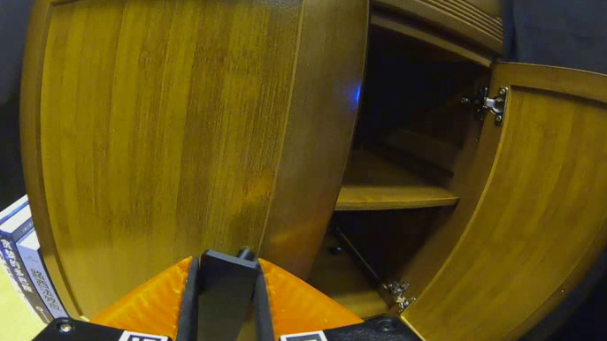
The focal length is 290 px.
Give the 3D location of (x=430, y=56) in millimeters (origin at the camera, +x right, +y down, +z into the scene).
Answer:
(185, -162, 334)

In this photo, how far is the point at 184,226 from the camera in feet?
0.546

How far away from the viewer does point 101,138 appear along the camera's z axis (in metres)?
0.151

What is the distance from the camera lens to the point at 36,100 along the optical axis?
5.76 inches

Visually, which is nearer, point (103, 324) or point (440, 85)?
point (103, 324)

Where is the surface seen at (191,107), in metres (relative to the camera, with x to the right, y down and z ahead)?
(-0.060, -0.039, 0.140)

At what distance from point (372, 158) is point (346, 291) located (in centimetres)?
29.1

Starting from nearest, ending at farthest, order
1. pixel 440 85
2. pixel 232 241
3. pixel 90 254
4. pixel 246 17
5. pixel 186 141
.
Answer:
pixel 246 17, pixel 186 141, pixel 232 241, pixel 90 254, pixel 440 85

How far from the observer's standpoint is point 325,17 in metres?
0.117

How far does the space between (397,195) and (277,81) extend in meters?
0.261

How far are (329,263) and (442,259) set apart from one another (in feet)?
0.923

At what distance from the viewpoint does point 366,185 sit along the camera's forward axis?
361mm

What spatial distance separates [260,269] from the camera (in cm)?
13.0

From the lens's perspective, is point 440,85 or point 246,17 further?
point 440,85

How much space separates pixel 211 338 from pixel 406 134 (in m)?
0.445

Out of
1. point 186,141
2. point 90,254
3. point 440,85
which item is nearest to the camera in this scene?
point 186,141

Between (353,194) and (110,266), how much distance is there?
264 mm

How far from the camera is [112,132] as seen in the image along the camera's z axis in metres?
0.149

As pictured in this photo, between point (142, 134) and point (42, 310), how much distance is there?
17.33 inches

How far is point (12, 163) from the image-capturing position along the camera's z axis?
0.377 meters

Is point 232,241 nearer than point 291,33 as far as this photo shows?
No

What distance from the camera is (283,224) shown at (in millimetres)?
159

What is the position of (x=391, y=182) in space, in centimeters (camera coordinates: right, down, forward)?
(12.5, 2.2, 38.7)
